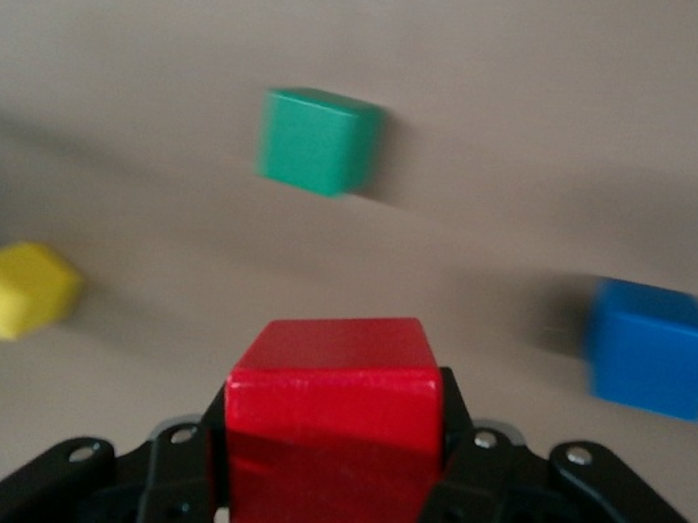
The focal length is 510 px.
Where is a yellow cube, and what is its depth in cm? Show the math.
Position in the image: (17, 287)
Edge pixels: (6, 247), (29, 330)
Size in the image = √((29 - 6)² + (330 - 247)²) = 86 px
Actual size ≈ 6.6 cm
Distance from the camera = focal length · actual size / size in the image = 510 · 6.6 / 86 = 39.1 cm
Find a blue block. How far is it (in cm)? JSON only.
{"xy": [660, 354], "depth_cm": 24.0}
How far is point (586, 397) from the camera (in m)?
0.304
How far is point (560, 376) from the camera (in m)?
0.306
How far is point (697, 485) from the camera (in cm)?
29.8
